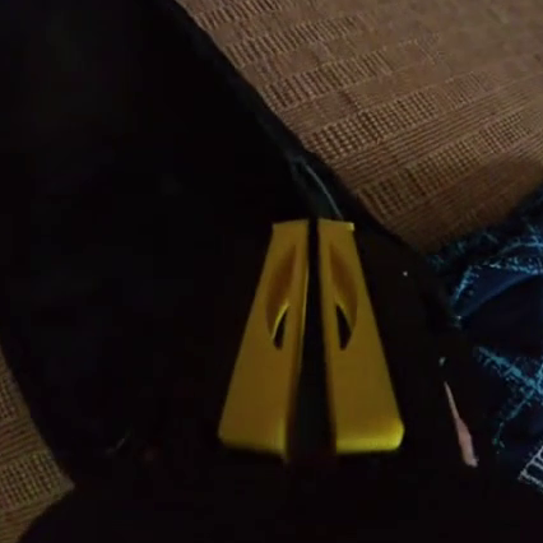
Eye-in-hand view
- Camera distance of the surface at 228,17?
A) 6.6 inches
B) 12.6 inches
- B)
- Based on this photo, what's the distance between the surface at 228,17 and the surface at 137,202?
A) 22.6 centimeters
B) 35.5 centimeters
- A)
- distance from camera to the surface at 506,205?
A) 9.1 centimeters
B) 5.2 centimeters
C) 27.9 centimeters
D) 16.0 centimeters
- C)
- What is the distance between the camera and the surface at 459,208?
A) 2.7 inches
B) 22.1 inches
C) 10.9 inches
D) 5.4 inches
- C)
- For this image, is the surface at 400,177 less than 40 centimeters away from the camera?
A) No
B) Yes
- B)
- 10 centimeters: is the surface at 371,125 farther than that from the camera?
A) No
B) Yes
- B)
